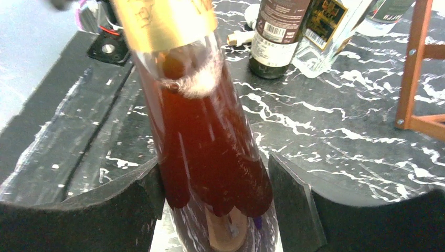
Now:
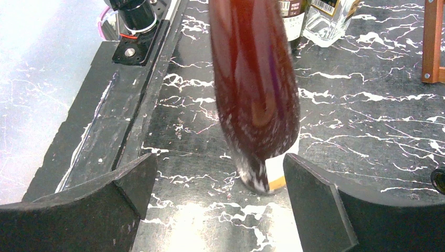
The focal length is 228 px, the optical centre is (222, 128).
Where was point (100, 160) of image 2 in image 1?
[55, 166]
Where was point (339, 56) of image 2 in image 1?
[323, 89]
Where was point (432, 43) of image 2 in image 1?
[408, 92]
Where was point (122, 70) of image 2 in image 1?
[96, 67]
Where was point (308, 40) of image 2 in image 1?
[295, 68]
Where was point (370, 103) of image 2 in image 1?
[347, 141]
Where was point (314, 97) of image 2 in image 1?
[296, 127]
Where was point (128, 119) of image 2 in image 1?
[96, 123]
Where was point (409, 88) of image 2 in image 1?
[383, 131]
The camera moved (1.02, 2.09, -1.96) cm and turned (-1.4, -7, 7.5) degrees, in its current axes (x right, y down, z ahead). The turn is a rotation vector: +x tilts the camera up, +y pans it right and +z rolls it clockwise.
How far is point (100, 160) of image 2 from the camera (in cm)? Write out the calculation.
Match in image 1: (55, 166)
Lens distortion: small
Without the rotation = (55, 166) rotated by (1.4, 7, -7.5) degrees = (100, 176)
Shift in y = 176 - 160 = 16 px
Pixels from centre = 176 - 128 = 48 px
Depth = (focal length · move down - pixels from centre · move ahead) / shift = (228 · 2.09 - 48 · (-1.96)) / 16 = (476.52 - (-94.08)) / 16 = 570.6 / 16 = 35.7 cm
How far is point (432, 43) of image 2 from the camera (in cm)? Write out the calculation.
Match in image 1: (408, 92)
Lens distortion: small
Without the rotation = (408, 92) rotated by (1.4, 7, -7.5) degrees = (453, 53)
Shift in x = 453 - 432 = 21 px
Pixels from centre = 453 - 222 = 231 px
Depth = (focal length · move right - pixels from centre · move ahead) / shift = (228 · 1.02 - 231 · (-1.96)) / 21 = (232.56 - (-452.76)) / 21 = 685.32 / 21 = 32.6 cm
